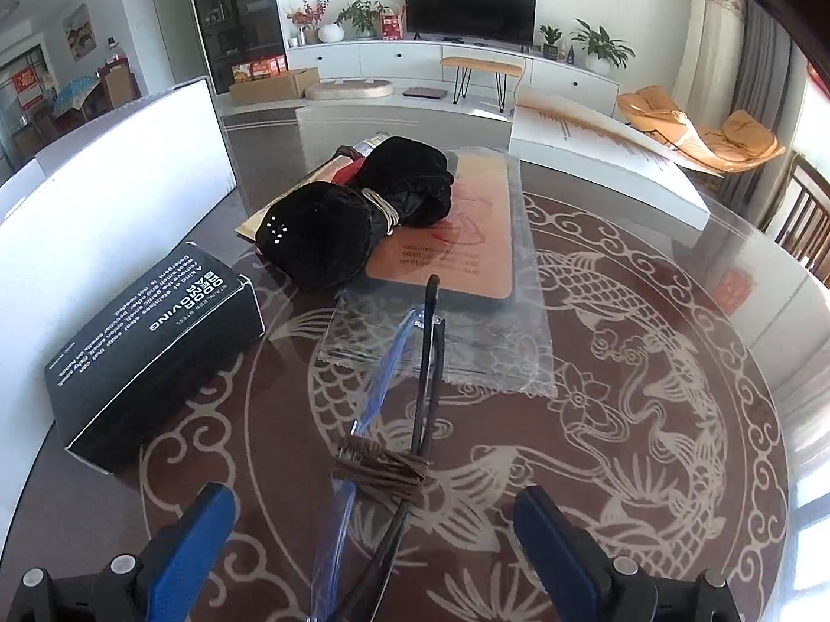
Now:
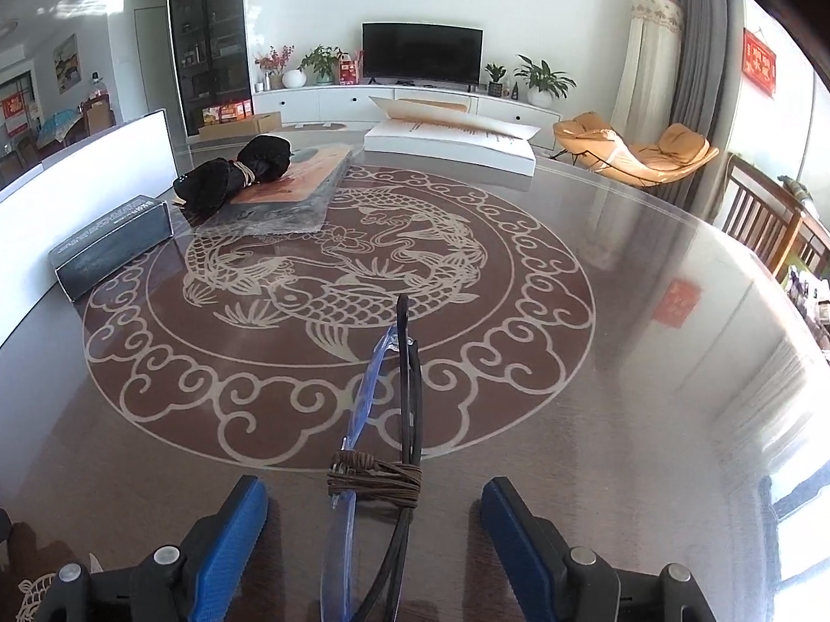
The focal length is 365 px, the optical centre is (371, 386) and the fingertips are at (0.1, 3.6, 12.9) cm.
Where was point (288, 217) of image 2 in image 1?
[492, 339]
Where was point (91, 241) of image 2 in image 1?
[117, 379]
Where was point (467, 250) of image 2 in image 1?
[711, 424]
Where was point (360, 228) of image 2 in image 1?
[597, 373]
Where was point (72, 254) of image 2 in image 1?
[89, 407]
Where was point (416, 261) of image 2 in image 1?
[674, 459]
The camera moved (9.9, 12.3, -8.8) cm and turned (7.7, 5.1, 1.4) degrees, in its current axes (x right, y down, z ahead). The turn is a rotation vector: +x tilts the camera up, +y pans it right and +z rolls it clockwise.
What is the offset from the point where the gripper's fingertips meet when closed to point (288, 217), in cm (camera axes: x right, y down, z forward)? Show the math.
Same point in image 1: (492, 339)
Lens distortion: too large to triangulate
Depth by eye ≈ 23.9 cm
Right of the camera ≈ -6.0 cm
Down from the camera ≈ -12.2 cm
Offset = (right, down, depth) − fingertips = (-6.0, -12.2, 23.9) − (0.1, 3.6, 12.9) = (-6.1, -15.8, 11.0) cm
Between the fingers? no
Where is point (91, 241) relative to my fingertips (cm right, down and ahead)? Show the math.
Same point in image 1: (117, 379)
Lens distortion: too large to triangulate
Depth by eye ≈ 19.4 cm
Right of the camera ≈ -20.7 cm
Down from the camera ≈ -10.7 cm
Offset = (right, down, depth) − fingertips = (-20.7, -10.7, 19.4) − (0.1, 3.6, 12.9) = (-20.8, -14.3, 6.5) cm
Between the fingers? no
